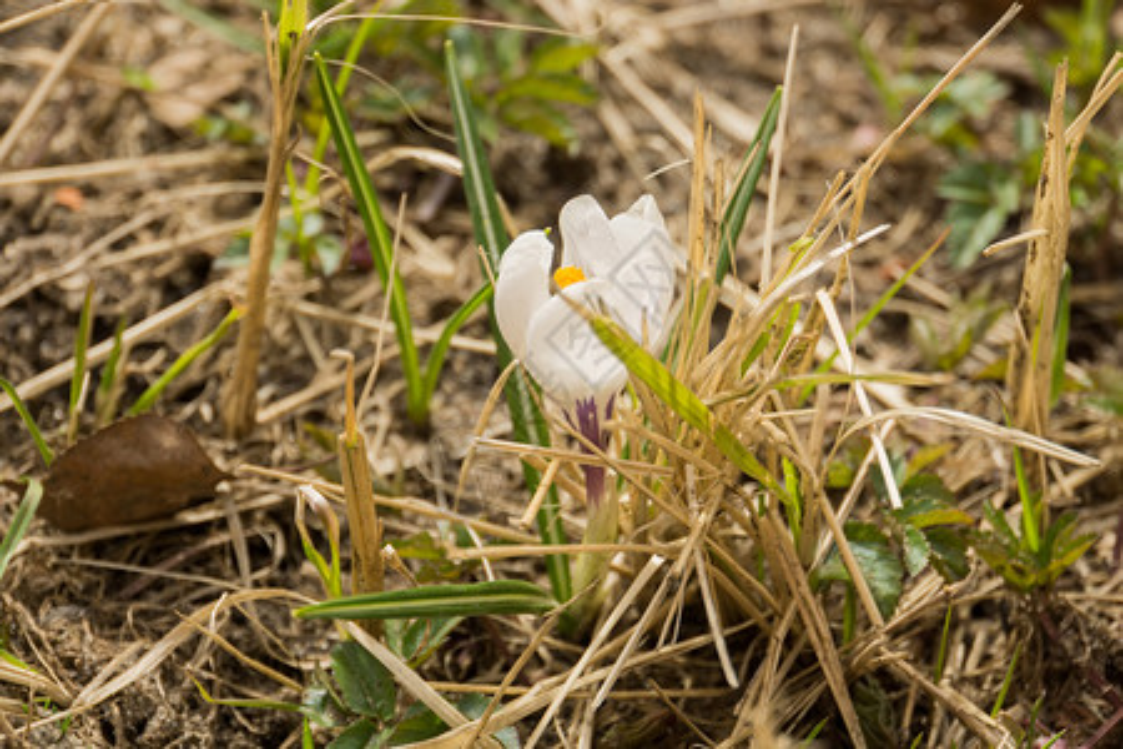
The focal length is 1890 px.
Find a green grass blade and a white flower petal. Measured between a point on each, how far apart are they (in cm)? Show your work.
Green grass blade: at (495, 248), depth ≈ 47.8 cm
White flower petal: at (522, 288), depth ≈ 41.8 cm
Offset across the image ≈ 1.5 cm
Depth offset = 47.8 - 41.8 = 6.0 cm
Distance = √(offset across the image² + depth offset²) = √(1.5² + 6.0²) = 6.2 cm
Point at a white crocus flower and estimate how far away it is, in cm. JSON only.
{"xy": [595, 283], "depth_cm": 41.0}
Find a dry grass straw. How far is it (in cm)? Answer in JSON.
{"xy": [263, 228], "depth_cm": 48.4}
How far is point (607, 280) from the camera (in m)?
0.42
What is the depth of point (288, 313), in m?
0.56
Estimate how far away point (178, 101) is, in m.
0.61
